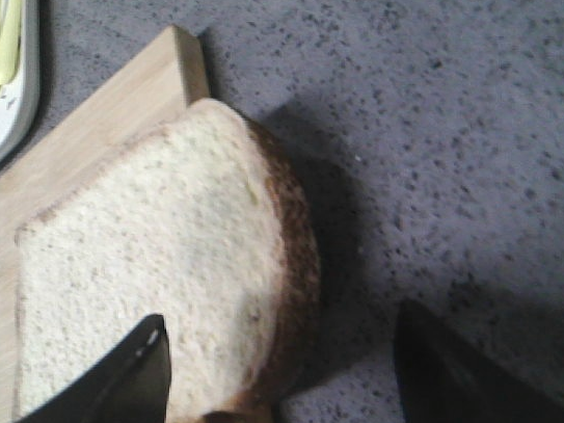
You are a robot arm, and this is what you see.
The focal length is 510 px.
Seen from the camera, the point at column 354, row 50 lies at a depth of 17.9 centimetres.
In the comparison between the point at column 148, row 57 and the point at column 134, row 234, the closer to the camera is the point at column 134, row 234.
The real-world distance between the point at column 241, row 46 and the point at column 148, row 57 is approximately 4.4 centimetres.
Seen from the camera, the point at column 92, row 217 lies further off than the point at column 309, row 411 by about 3.8 centimetres.
